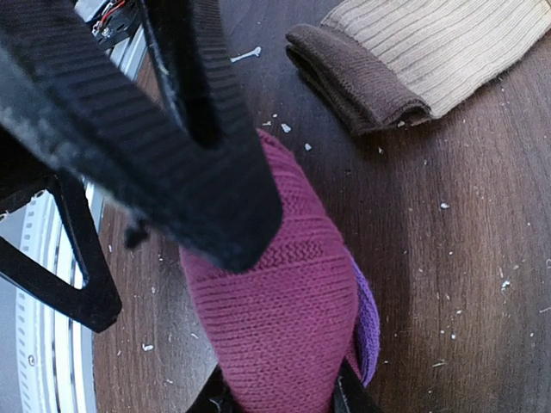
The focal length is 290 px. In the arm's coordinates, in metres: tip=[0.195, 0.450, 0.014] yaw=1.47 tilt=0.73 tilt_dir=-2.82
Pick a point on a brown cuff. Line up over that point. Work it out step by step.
Brown cuff: pixel (360, 88)
Where the gripper would land: (284, 361)
Gap right in the image: about 0.034 m
Gap up in the image: about 0.094 m
Image right, in the arm's axes = (cos(yaw), sin(yaw)) = (cos(1.47), sin(1.47)) = (0.101, 0.995)
Image up, in the arm's axes = (-sin(yaw), cos(yaw)) = (-0.995, 0.101)
Move = gap right * image right + gap up * image up = 0.034 * (0.101, 0.995) + 0.094 * (-0.995, 0.101) = (-0.090, 0.043) m
New position = tip + move = (0.195, 0.450) + (-0.090, 0.043) = (0.105, 0.493) m
Length of the move = sqrt((-0.090)^2 + 0.043^2) = 0.100 m
Lined up to begin with (within 0.02 m)? 0.100 >= 0.02, so no
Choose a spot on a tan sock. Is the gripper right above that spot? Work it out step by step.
Tan sock: pixel (439, 47)
Where the gripper would land: (284, 361)
Gap right in the image: about 0.070 m
Gap up in the image: about 0.115 m
Image right, in the arm's axes = (cos(yaw), sin(yaw)) = (cos(1.47), sin(1.47)) = (0.101, 0.995)
Image up, in the arm's axes = (-sin(yaw), cos(yaw)) = (-0.995, 0.101)
Move = gap right * image right + gap up * image up = 0.070 * (0.101, 0.995) + 0.115 * (-0.995, 0.101) = (-0.107, 0.081) m
New position = tip + move = (0.195, 0.450) + (-0.107, 0.081) = (0.088, 0.531) m
Length of the move = sqrt((-0.107)^2 + 0.081^2) = 0.134 m
Lined up (within 0.02 m)? 0.134 >= 0.02, so no
